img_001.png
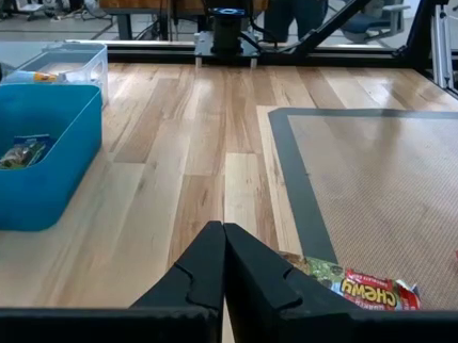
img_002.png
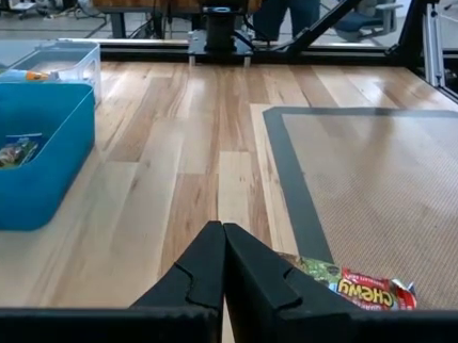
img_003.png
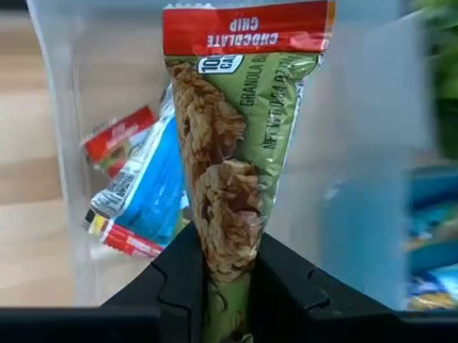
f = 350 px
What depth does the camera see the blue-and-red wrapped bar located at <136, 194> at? About 6.1 inches
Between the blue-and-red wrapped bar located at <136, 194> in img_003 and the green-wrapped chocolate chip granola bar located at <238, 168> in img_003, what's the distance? About 3.6 inches
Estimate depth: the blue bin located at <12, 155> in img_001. About 14.1 inches
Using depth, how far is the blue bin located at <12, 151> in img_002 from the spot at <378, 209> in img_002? About 15.3 inches
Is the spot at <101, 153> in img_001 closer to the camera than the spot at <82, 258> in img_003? No
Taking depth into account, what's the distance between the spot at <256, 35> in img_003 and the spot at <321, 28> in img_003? About 0.6 inches
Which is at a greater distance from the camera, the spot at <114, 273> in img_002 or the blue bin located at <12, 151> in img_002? The blue bin located at <12, 151> in img_002
